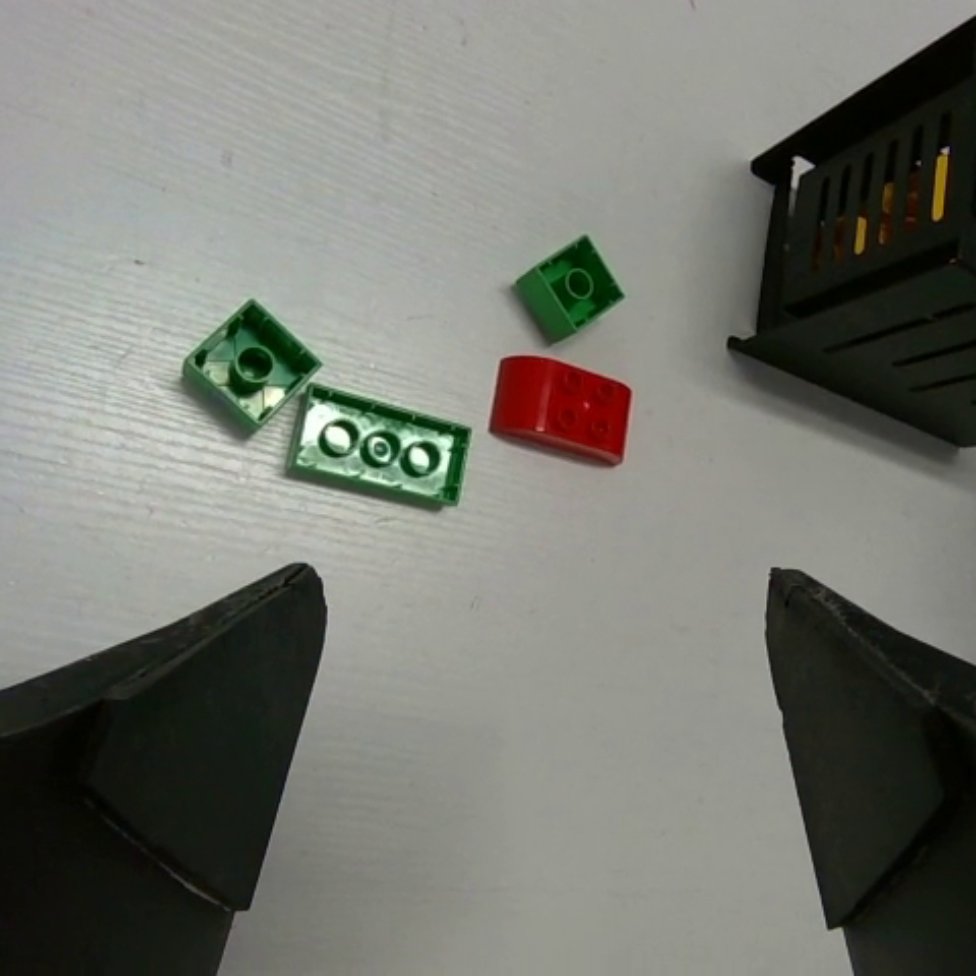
(1) Which way, rightward or leftward in the camera's view, must the small green brick at pixel (570, 289) be slid to knock into the square green brick at pixel (249, 364)?
Solution: leftward
(2) After exchanging the two side halves of this picture, would the left half contain the square green brick at pixel (249, 364)?
Solution: no
